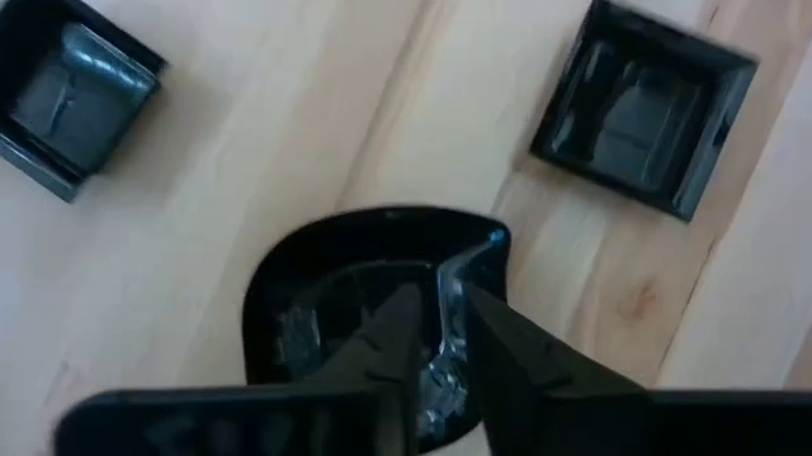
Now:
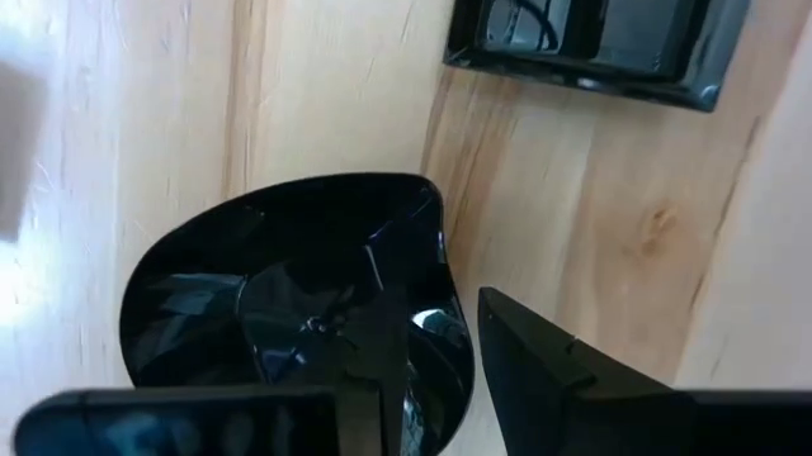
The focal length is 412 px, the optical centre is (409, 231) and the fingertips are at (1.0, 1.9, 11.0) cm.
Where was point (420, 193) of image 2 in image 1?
[490, 236]
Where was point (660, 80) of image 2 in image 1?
[659, 196]
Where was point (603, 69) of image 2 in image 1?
[623, 181]
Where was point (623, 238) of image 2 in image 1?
[618, 303]
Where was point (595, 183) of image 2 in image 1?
[604, 258]
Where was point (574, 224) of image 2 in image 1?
[585, 286]
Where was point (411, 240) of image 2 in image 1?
[478, 265]
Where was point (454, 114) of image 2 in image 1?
[518, 189]
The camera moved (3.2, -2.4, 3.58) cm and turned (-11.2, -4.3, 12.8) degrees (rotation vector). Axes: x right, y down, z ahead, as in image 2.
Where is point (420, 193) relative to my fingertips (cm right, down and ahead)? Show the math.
Same point in image 1: (490, 236)
Lens distortion: small
Without the rotation = (490, 236) rotated by (11.2, 4.3, -12.8) degrees = (514, 132)
Shift in x = 514 - 420 = 94 px
Pixels from centre = 514 - 409 = 105 px
Depth = (focal length * move right - pixels from centre * move ahead) / shift = (412 * 3.2 - 105 * 3.58) / 94 = (1318.4 - 375.9) / 94 = 942.5 / 94 = 10.0 cm
Right of the camera = (x - centre x) * depth / focal length = (420 - 409) * 10.0 / 412 = 0.3 cm
Down from the camera = (y - centre y) * depth / focal length = (193 - 231) * 10.0 / 412 = -0.9 cm
From the fingertips = (right, down, depth) - fingertips = (0.3, -0.9, 10.0) - (1.0, 1.9, 11.0) = (-0.7, -2.8, -1.0) cm
Between the fingers? no
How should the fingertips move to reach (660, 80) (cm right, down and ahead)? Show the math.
Same point in image 1: (659, 196)
Lens distortion: small
Without the rotation = (659, 196) rotated by (11.2, 4.3, -12.8) degrees = (693, 44)
Shift in y = 44 - 80 = -36 px
Pixels from centre = 44 - 231 = -187 px
Depth = (focal length * move down - pixels from centre * move ahead) / shift = (412 * (-2.4) - (-187) * 3.58) / (-36) = (-988.8 - (-669.46)) / (-36) = -319.34 / (-36) = 8.9 cm
Right of the camera = (x - centre x) * depth / focal length = (660 - 409) * 8.9 / 412 = 5.4 cm
Down from the camera = (y - centre y) * depth / focal length = (80 - 231) * 8.9 / 412 = -3.3 cm
From the fingertips = (right, down, depth) - fingertips = (5.4, -3.3, 8.9) - (1.0, 1.9, 11.0) = (4.4, -5.2, -2.1) cm
Between the fingers? no
